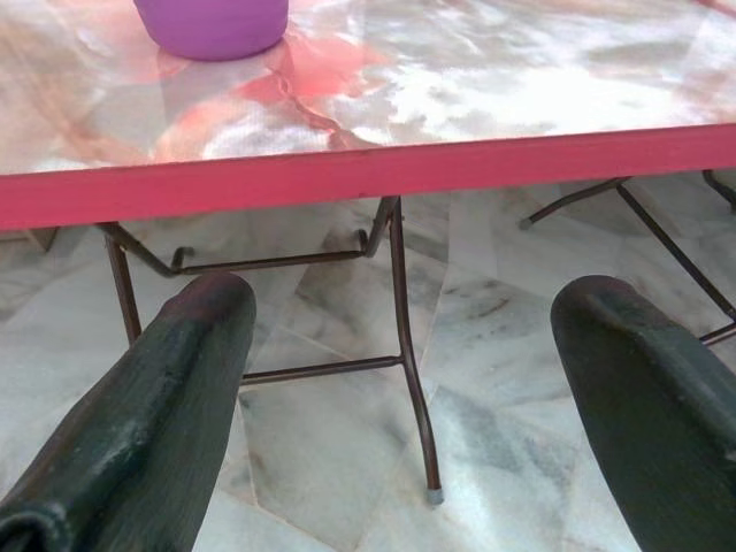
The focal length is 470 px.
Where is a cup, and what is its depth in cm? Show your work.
Position in the image: (213, 27)
Edge pixels: (146, 31), (284, 31)
Apparent size = 284 - 146 = 138 px
True size: about 5.4 cm
Depth = focal length * true size / apparent size = 470 * 5.4 / 138 = 18.4 cm
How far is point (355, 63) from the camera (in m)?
0.20
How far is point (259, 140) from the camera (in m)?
0.15
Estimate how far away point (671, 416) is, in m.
0.07
